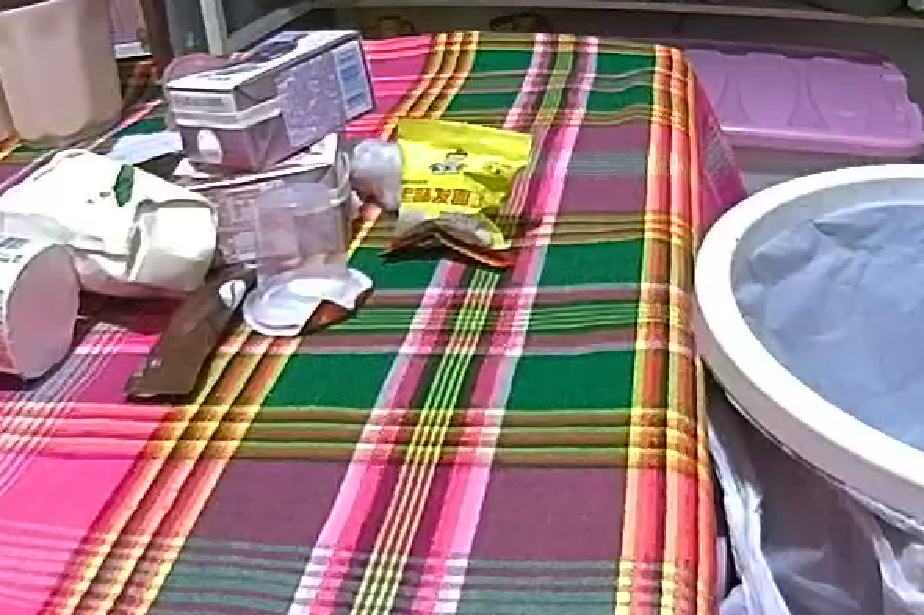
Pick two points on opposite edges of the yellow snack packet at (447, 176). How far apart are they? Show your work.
Physical size ≈ 4.2 cm
Endpoints: (401, 167), (510, 190)
Size in the image = √((510 − 401)² + (190 − 167)²) = 111 px
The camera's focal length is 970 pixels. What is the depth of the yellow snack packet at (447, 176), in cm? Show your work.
Depth = focal length × physical size ÷ size in the image = 970 × 4.2 ÷ 111 = 36.7 cm
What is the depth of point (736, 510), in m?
0.292
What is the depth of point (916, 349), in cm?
40.0
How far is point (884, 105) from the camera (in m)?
1.008
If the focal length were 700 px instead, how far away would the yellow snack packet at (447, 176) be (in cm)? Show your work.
Depth = focal length × physical size ÷ size in the image = 700 × 4.2 ÷ 111 = 26.5 cm
